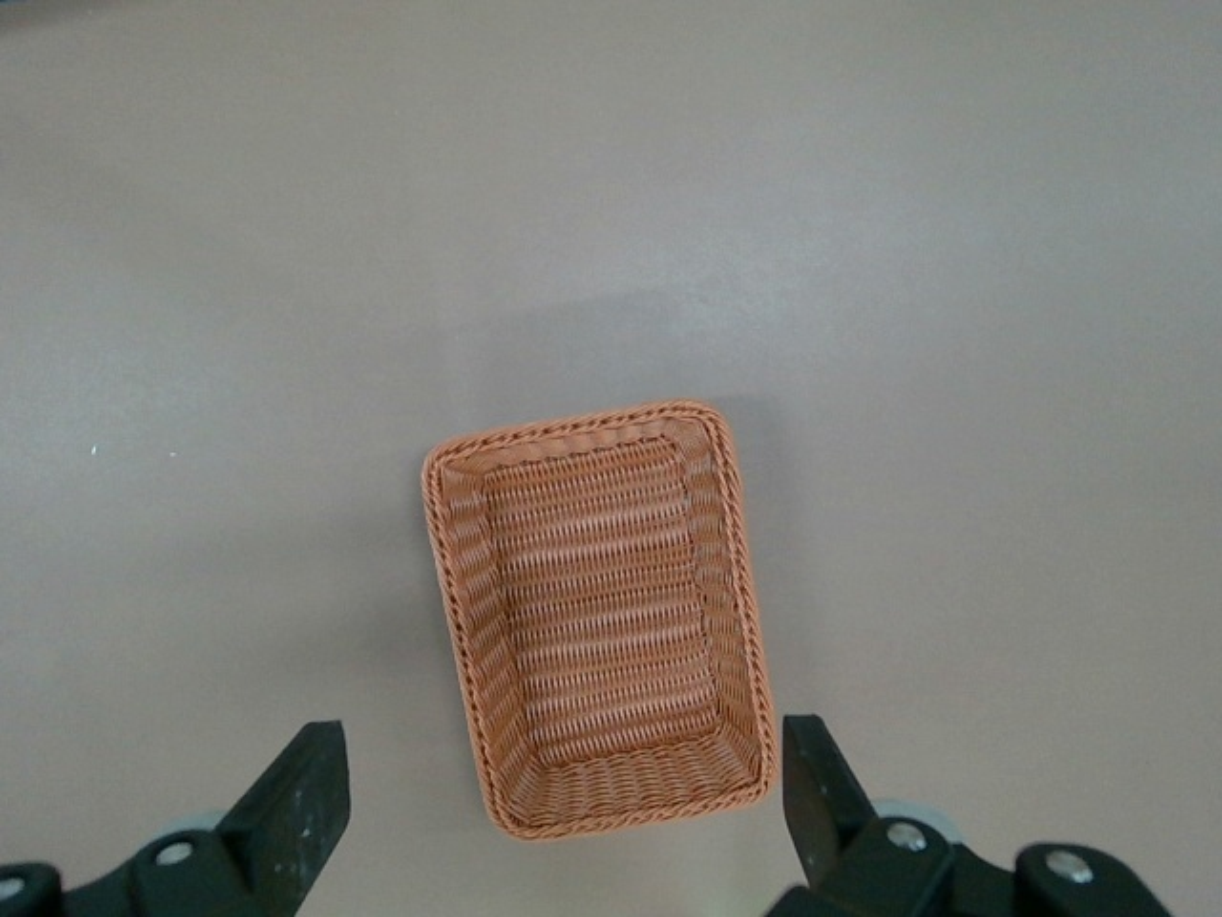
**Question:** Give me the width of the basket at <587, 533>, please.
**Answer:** Approximately 9.6 inches.

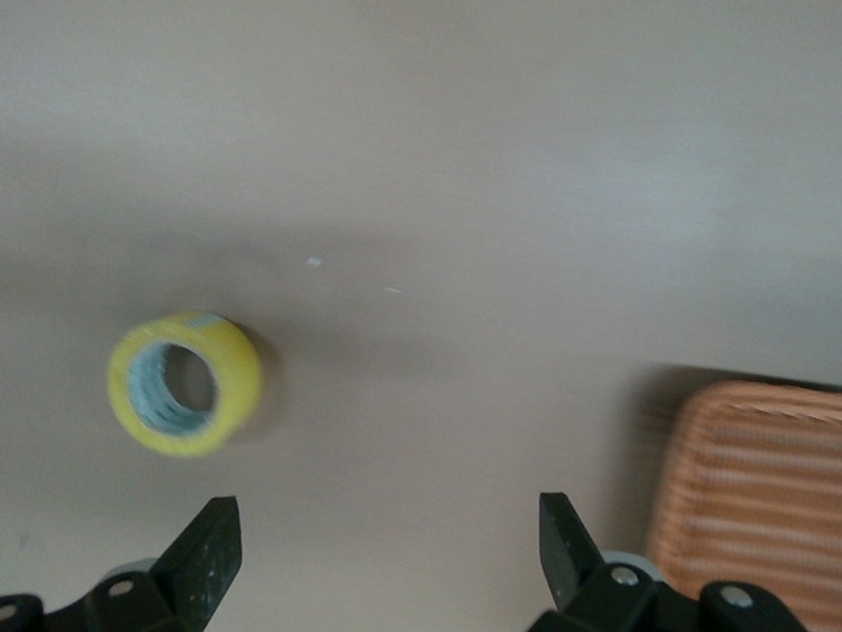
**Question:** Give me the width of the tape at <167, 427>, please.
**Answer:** Approximately 4.4 inches.

